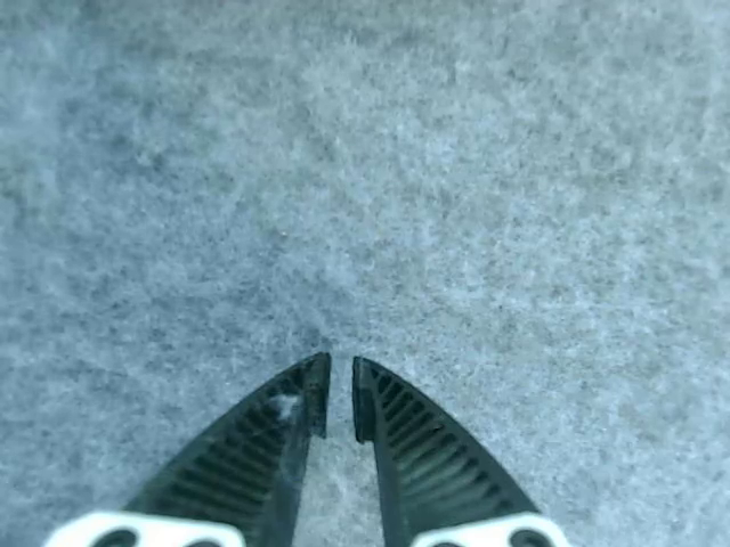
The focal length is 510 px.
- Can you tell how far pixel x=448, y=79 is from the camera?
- The camera is 14.5 centimeters from pixel x=448, y=79.
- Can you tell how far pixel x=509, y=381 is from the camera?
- The camera is 13.8 centimeters from pixel x=509, y=381.
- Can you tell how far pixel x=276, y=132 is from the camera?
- The camera is 13.9 centimeters from pixel x=276, y=132.
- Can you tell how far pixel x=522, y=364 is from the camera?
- The camera is 13.9 centimeters from pixel x=522, y=364.
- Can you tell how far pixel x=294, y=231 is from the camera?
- The camera is 13.6 centimeters from pixel x=294, y=231.
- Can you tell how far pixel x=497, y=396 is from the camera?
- The camera is 13.7 centimeters from pixel x=497, y=396.
